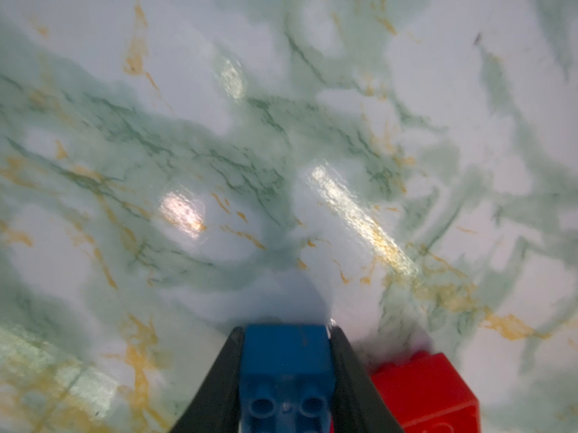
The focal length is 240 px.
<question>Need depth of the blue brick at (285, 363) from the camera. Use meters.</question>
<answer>0.08 m</answer>
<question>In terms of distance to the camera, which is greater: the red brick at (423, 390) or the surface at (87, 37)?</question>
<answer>the red brick at (423, 390)</answer>
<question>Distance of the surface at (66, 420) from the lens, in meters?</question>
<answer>0.11 m</answer>
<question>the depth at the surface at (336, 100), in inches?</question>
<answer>3 in</answer>
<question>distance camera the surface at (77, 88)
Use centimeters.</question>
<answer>7 cm</answer>
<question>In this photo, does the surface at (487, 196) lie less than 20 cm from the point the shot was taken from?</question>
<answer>yes</answer>
